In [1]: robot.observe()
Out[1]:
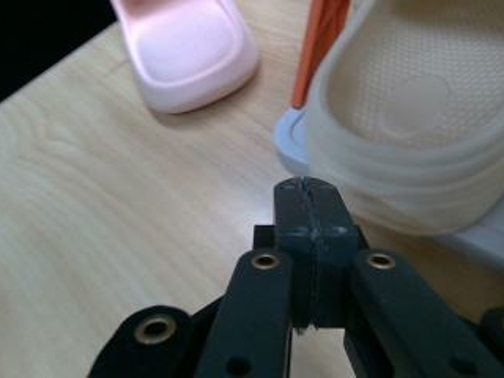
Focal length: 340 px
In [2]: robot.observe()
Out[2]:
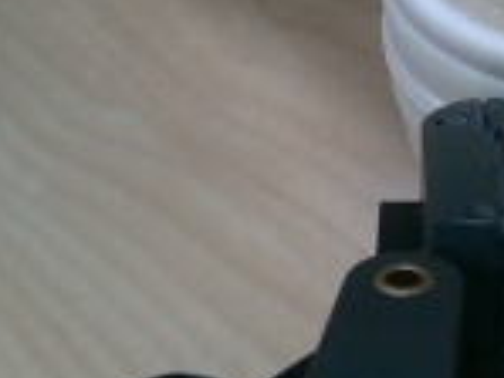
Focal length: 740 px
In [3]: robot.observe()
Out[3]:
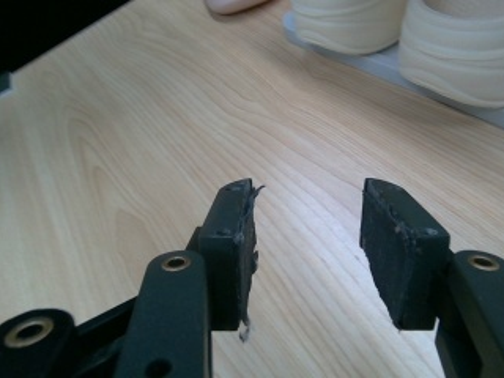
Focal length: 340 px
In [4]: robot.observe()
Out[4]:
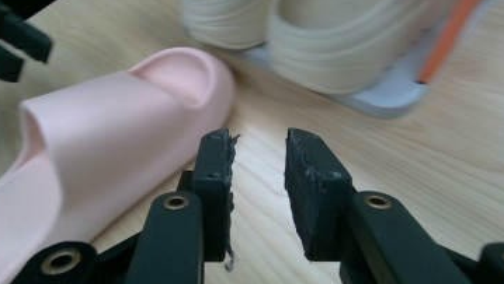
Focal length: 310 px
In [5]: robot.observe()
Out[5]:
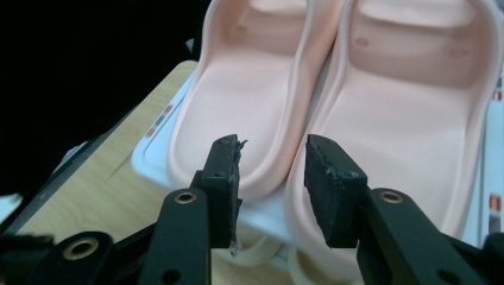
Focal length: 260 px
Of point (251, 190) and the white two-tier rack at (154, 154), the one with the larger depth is the white two-tier rack at (154, 154).
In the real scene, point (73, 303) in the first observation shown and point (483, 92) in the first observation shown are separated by 21.4 cm, point to point.
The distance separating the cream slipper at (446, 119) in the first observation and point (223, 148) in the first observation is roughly 12.9 cm.
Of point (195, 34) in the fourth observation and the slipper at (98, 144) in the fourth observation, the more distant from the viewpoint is point (195, 34) in the fourth observation.
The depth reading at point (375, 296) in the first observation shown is 6.1 cm.
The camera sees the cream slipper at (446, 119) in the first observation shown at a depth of 12.5 cm.
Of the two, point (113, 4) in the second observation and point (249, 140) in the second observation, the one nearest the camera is point (249, 140) in the second observation.
